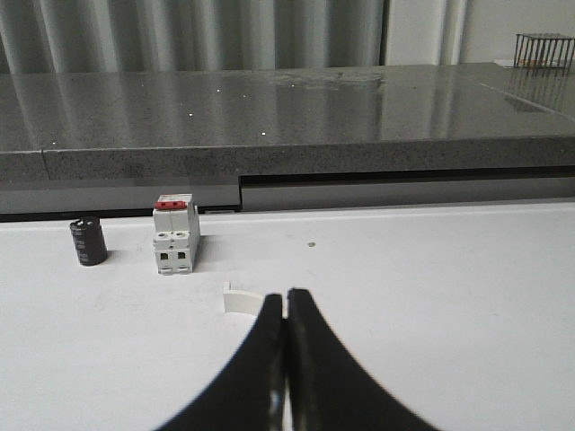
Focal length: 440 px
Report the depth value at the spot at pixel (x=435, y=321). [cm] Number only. 39.5
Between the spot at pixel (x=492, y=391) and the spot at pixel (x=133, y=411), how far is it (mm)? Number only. 259
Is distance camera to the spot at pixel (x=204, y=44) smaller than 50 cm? no
